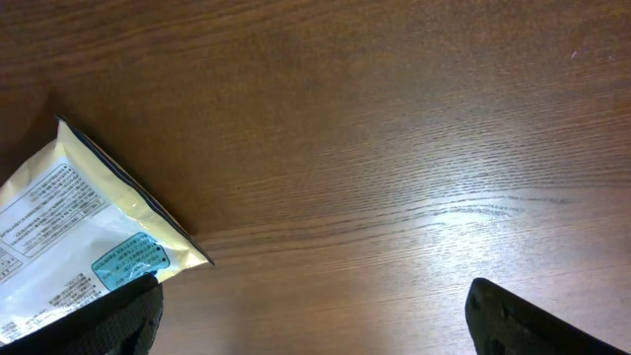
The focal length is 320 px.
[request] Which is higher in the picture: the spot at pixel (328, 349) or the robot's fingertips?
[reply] The robot's fingertips
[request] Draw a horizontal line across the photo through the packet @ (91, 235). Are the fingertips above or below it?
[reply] Below
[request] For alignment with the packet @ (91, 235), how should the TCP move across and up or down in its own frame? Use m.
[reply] 0.160m left, 0.062m down
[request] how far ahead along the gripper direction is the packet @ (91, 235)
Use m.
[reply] About 0.117m
